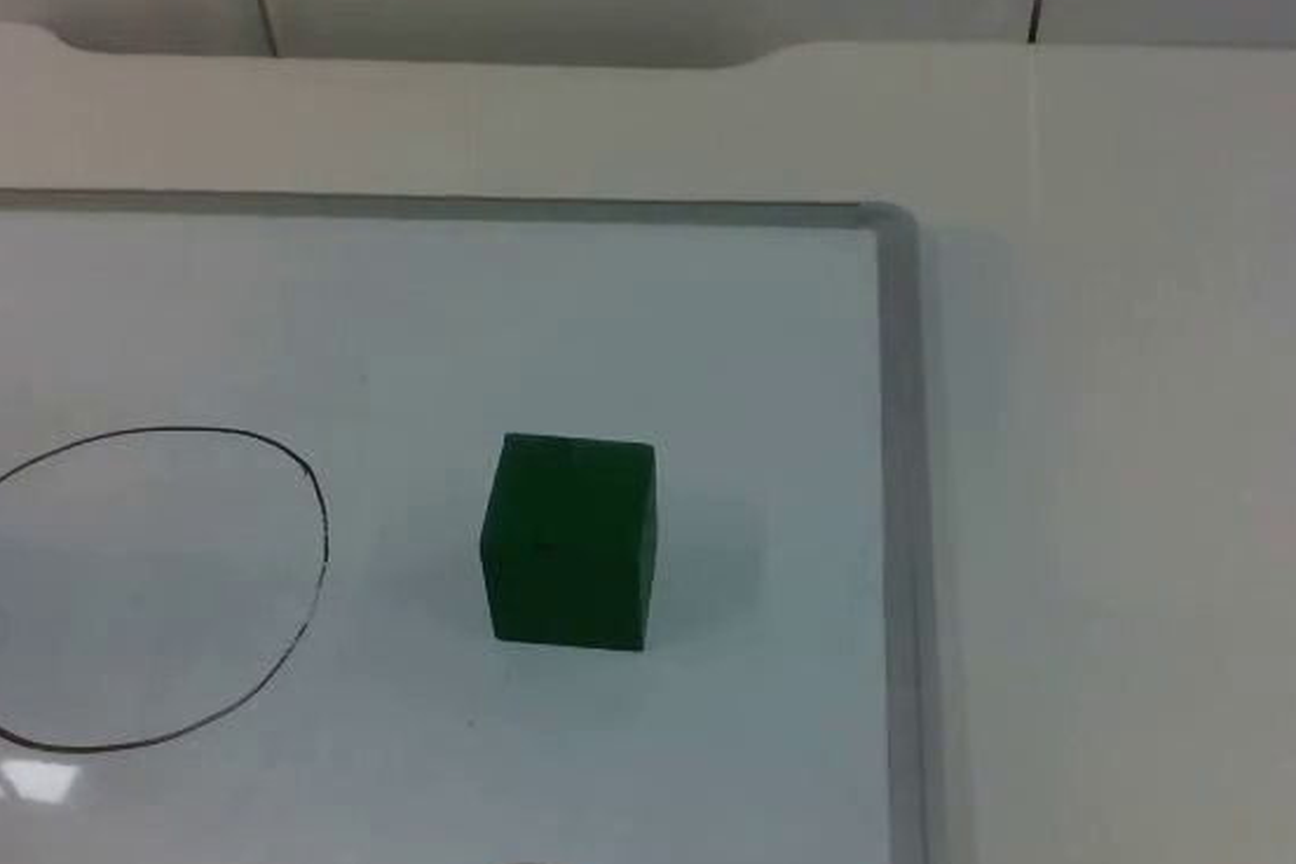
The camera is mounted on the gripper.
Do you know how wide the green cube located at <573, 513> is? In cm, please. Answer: 5.4cm wide.
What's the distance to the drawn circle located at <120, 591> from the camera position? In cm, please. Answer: I'd say 49.8cm.
